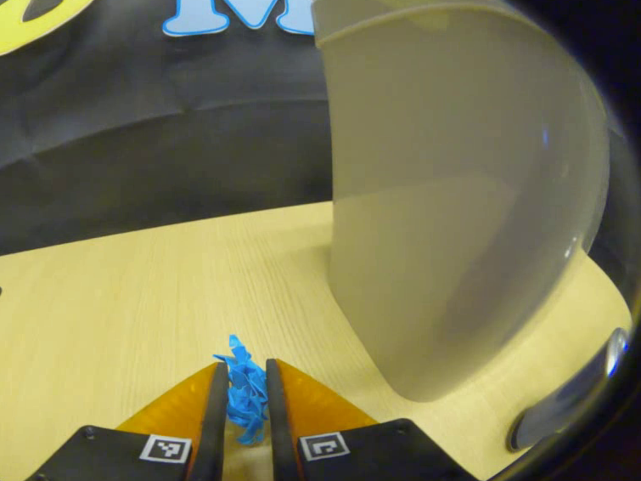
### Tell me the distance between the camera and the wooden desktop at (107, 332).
18.0 centimeters

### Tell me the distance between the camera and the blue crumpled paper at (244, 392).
12.2 centimeters

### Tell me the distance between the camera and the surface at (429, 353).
14.4 centimeters

